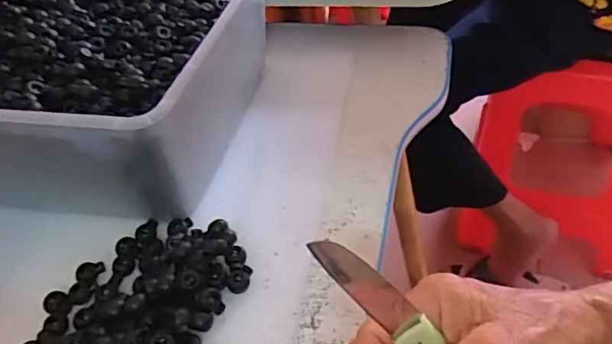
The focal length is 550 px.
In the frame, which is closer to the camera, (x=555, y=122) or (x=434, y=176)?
(x=434, y=176)

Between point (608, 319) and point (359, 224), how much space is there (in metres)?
0.239

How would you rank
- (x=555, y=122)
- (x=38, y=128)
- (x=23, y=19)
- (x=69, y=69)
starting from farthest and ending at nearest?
(x=555, y=122)
(x=23, y=19)
(x=69, y=69)
(x=38, y=128)

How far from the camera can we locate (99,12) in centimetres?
56.6

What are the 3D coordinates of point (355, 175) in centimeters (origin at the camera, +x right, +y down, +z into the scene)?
(4.9, 0.3, 53.3)

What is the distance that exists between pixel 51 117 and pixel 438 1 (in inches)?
16.47

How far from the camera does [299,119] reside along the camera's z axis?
60.8 cm

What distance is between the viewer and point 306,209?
0.506 m

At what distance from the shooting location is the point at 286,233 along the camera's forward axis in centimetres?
48.4

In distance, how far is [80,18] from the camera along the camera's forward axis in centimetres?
54.9

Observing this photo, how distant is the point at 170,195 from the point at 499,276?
867 millimetres

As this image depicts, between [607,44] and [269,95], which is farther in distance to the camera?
[607,44]

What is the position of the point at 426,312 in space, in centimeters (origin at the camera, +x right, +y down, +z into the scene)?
(6.2, 7.1, 28.6)

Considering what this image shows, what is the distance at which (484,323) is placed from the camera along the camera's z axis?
0.273 m

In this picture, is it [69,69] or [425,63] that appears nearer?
[69,69]

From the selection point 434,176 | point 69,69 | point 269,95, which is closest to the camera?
point 69,69

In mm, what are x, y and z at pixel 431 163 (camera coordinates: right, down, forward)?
(234, -17, 1022)

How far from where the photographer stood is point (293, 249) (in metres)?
0.473

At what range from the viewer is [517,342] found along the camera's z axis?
0.259 meters

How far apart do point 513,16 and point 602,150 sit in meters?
0.708

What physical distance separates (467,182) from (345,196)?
0.579 m

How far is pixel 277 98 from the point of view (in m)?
0.623
